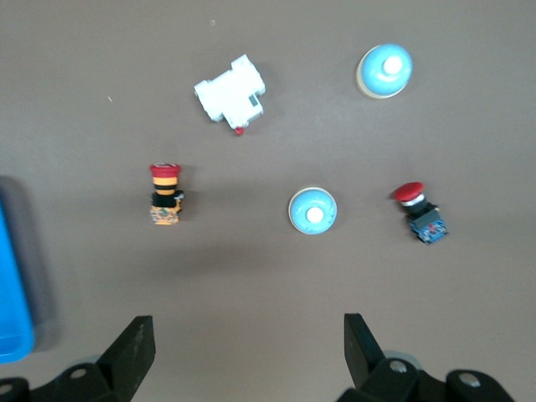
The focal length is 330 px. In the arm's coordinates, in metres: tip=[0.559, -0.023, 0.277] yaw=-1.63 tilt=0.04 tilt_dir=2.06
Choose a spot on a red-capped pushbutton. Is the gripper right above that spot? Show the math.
Red-capped pushbutton: pixel (408, 192)
Spot straight below the gripper: (267, 216)
Error right in the picture ~ 0.181 m
Error up in the picture ~ 0.035 m
Picture right, in the arm's axes = (cos(yaw), sin(yaw)) = (cos(-1.63), sin(-1.63)) = (-0.059, -0.998)
Picture up, in the arm's axes = (-sin(yaw), cos(yaw)) = (0.998, -0.059)
Move = error right * picture right + error up * picture up = 0.181 * (-0.059, -0.998) + 0.035 * (0.998, -0.059) = (0.024, -0.183) m
Goal = tip + move = (0.559, -0.023) + (0.024, -0.183) = (0.583, -0.206) m
Length of the move = sqrt(0.024**2 + (-0.183)**2) = 0.185 m
Lined up (within 0.02 m)? 0.185 >= 0.02, so no
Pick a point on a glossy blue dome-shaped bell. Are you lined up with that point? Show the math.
Glossy blue dome-shaped bell: pixel (386, 67)
Spot straight below the gripper: (267, 216)
Error right in the picture ~ 0.144 m
Error up in the picture ~ 0.185 m
Picture right, in the arm's axes = (cos(yaw), sin(yaw)) = (cos(-1.63), sin(-1.63)) = (-0.059, -0.998)
Picture up, in the arm's axes = (-sin(yaw), cos(yaw)) = (0.998, -0.059)
Move = error right * picture right + error up * picture up = 0.144 * (-0.059, -0.998) + 0.185 * (0.998, -0.059) = (0.176, -0.155) m
Goal = tip + move = (0.559, -0.023) + (0.176, -0.155) = (0.735, -0.178) m
Length of the move = sqrt(0.176**2 + (-0.155)**2) = 0.235 m
Lined up (within 0.02 m)? 0.235 >= 0.02, so no
